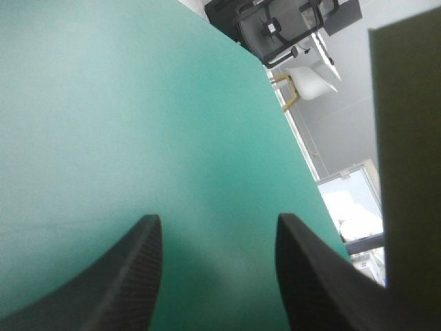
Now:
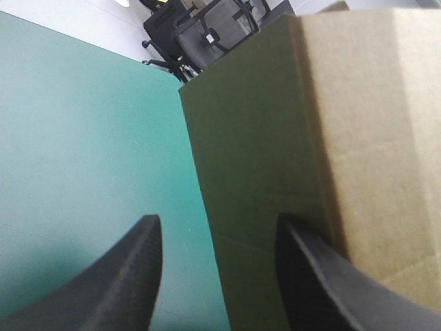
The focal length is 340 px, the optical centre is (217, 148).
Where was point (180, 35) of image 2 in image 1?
[242, 21]
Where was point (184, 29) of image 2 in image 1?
[246, 16]
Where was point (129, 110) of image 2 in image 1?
[234, 90]
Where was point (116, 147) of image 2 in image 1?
[228, 124]
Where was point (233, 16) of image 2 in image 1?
[299, 8]
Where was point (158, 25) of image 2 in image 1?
[219, 9]
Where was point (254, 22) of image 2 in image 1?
[320, 16]
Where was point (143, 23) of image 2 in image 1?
[204, 5]
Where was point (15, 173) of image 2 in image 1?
[165, 135]
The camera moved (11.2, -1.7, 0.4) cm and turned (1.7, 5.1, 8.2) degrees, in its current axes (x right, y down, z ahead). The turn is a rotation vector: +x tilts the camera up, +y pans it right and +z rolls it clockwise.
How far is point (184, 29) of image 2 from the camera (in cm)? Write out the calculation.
Match in image 1: (246, 16)
Lens distortion: small
Corrected for the turn = (246, 16) rotated by (-1.7, -5.1, -8.2) degrees = (197, 27)
Shift in x = 197 - 184 = 13 px
Pixels from centre = 197 - 217 = -20 px
Depth = (focal length · move right - pixels from centre · move ahead) / shift = (340 · 11.2 - (-20) · 0.4) / 13 = (3808 - (-8)) / 13 = 3816 / 13 = 293.5 cm
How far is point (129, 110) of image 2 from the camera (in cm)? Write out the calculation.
Match in image 1: (234, 90)
Lens distortion: small
Corrected for the turn = (234, 90) rotated by (-1.7, -5.1, -8.2) degrees = (196, 101)
Shift in x = 196 - 129 = 67 px
Pixels from centre = 196 - 217 = -21 px
Depth = (focal length · move right - pixels from centre · move ahead) / shift = (340 · 11.2 - (-21) · 0.4) / 67 = (3808 - (-8.4)) / 67 = 3816.4 / 67 = 57.0 cm
